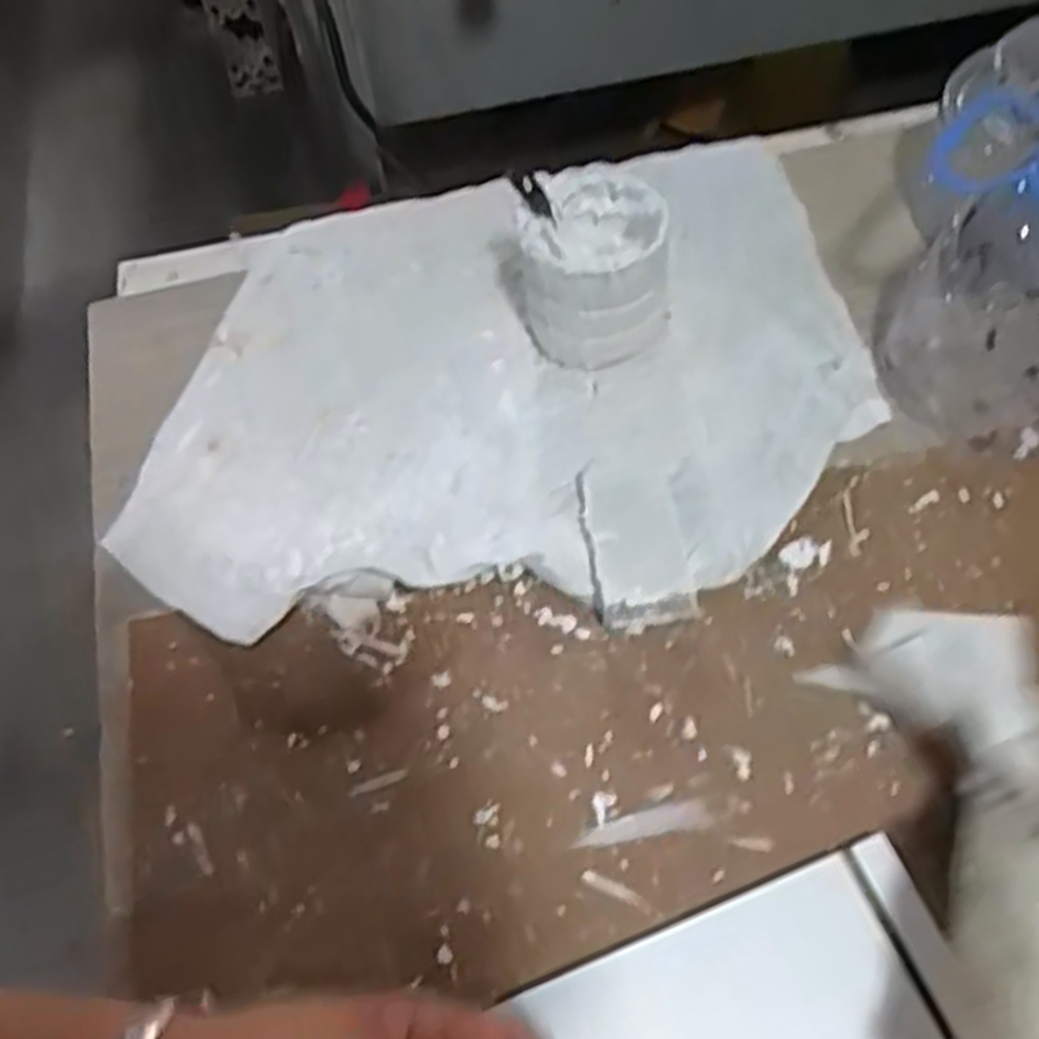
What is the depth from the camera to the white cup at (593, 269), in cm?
44.8
